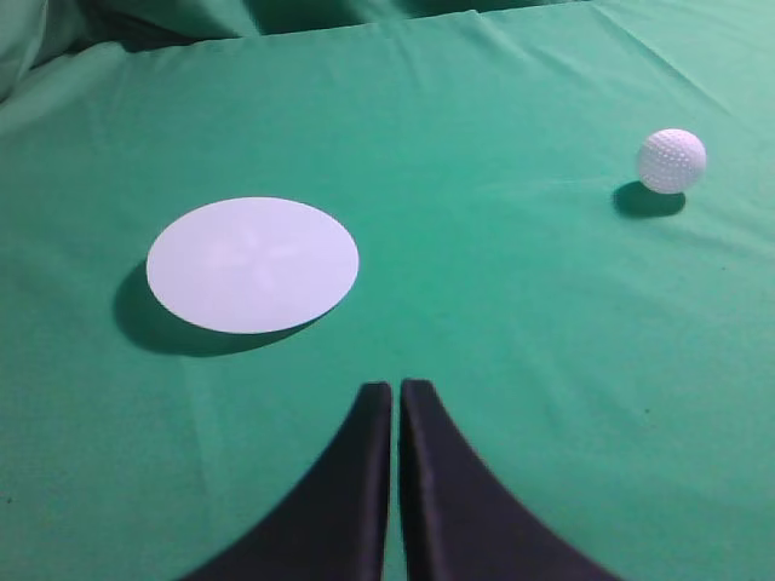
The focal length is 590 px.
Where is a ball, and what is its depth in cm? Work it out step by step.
Position in the image: (672, 161)
Endpoints: (663, 195), (680, 128)
Size in pixels = √((680 - 663)² + (195 - 128)²) = 69 px
True size ≈ 4.1 cm
Distance from the camera = focal length · true size / size in pixels = 590 · 4.1 / 69 = 35.1 cm
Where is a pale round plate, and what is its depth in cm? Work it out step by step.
Position in the image: (252, 265)
Endpoints: (147, 265), (359, 265)
Size in pixels = 359 - 147 = 212 px
True size ≈ 11.8 cm
Distance from the camera = focal length · true size / size in pixels = 590 · 11.8 / 212 = 32.8 cm
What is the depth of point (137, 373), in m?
0.295
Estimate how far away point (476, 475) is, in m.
0.083
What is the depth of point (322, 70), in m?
0.578
